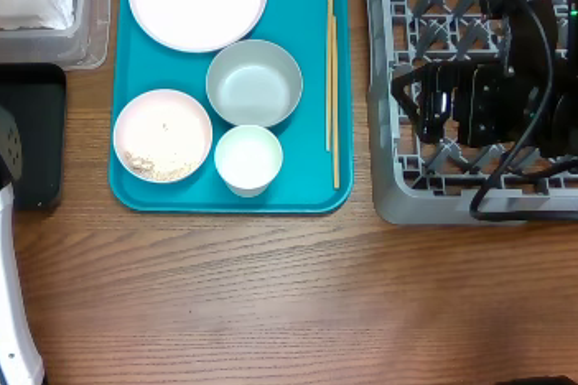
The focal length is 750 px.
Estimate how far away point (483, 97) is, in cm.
59.2
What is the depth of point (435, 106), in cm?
59.8
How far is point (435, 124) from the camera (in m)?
0.60
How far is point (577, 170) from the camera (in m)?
0.49
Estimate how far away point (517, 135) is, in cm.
58.5
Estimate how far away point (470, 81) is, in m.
0.58
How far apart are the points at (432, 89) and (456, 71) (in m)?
0.03
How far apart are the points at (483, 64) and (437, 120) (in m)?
0.06
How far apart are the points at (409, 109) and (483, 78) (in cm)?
7.7
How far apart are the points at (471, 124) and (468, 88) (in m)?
0.03
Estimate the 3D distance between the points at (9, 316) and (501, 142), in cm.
44.8
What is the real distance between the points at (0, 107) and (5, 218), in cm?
10.5
